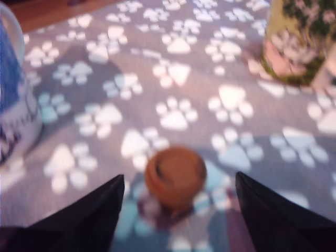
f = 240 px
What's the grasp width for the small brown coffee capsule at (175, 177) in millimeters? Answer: 27
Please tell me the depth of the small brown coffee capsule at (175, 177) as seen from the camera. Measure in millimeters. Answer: 110
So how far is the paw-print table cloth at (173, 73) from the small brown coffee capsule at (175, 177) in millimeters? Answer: 108
